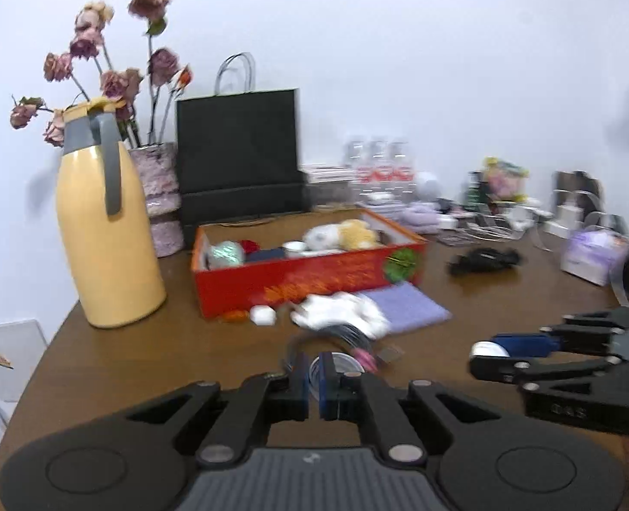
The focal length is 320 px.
Does the black bag @ x=239, y=154 lie farther from the camera than the cap @ x=490, y=349?
Answer: Yes.
Which one is deeper in the image, the small white case @ x=263, y=316 or the spot at x=435, y=157?
Answer: The spot at x=435, y=157.
i need the depth for the spot at x=101, y=53
[cm]
Answer: Approx. 50.3 cm.
From the yellow jug @ x=106, y=232, how far is the small white case @ x=263, y=316 in cm?
Answer: Approx. 22.9 cm.
